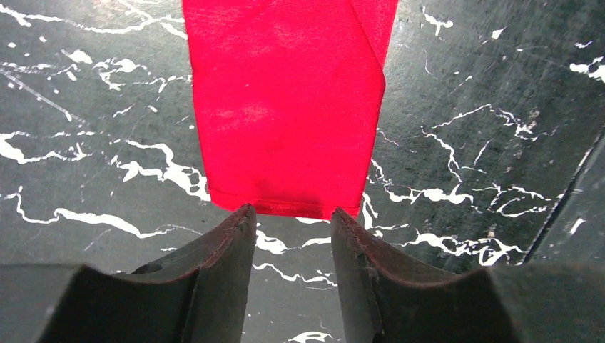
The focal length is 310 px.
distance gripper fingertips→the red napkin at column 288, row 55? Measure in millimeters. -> approximately 76 mm
